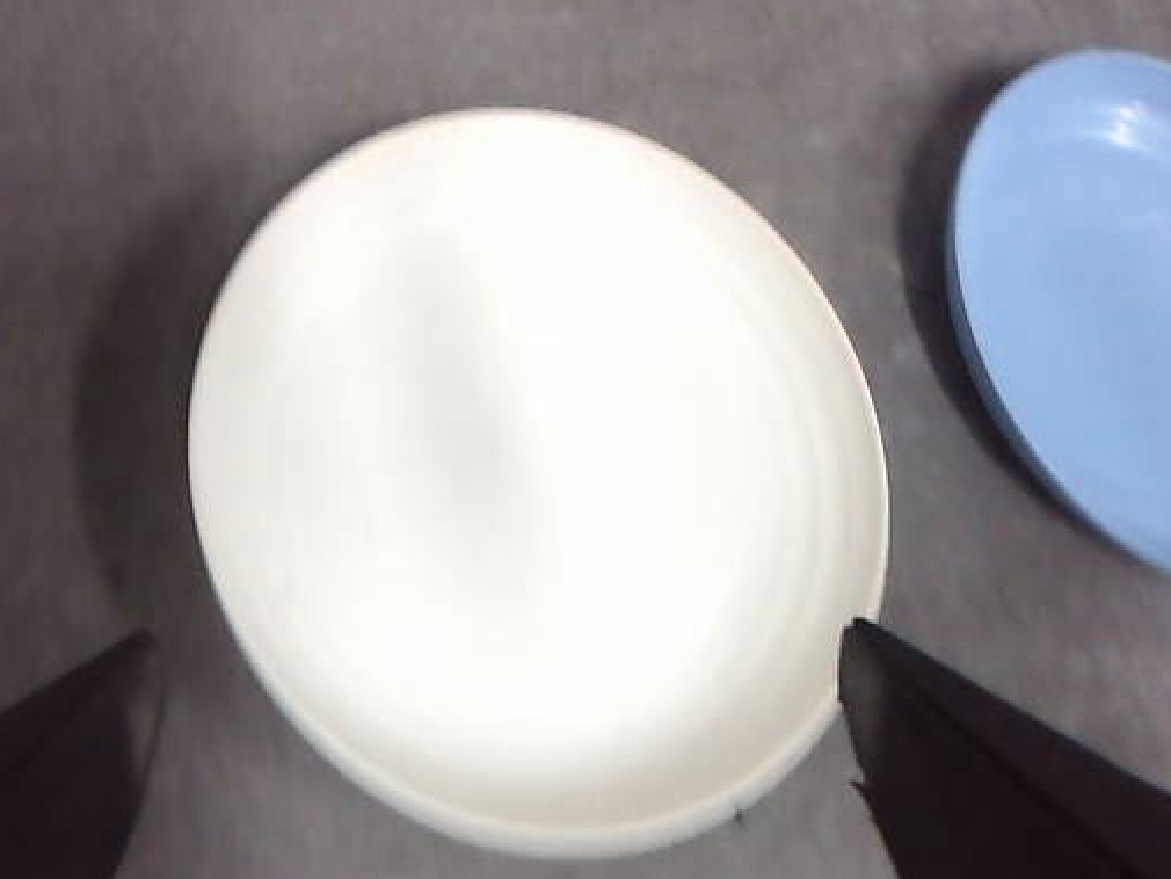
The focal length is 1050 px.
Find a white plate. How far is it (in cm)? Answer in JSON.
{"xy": [536, 474], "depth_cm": 31.2}
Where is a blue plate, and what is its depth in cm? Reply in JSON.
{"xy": [1104, 307], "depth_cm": 39.4}
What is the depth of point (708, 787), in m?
0.277
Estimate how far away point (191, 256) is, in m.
0.306
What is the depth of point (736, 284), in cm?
33.9
